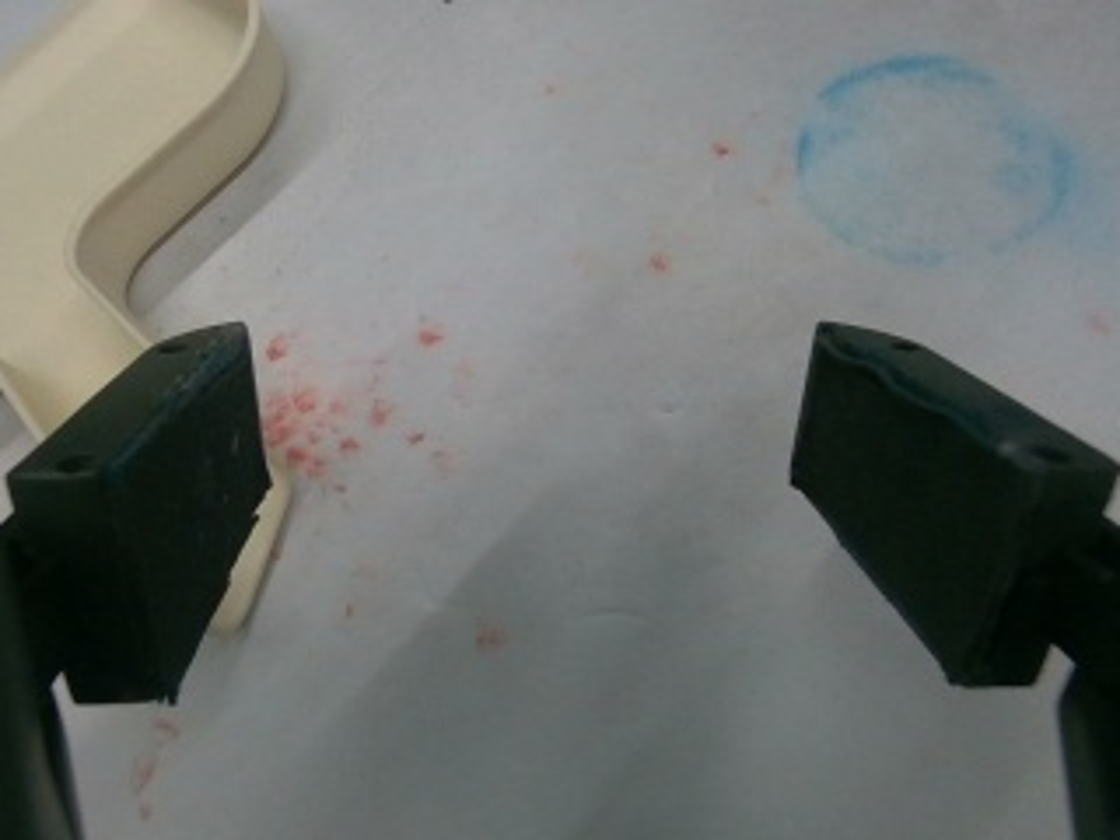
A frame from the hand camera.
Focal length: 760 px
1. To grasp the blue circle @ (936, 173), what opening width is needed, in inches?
1.8
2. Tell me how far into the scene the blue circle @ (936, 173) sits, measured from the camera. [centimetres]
13.8
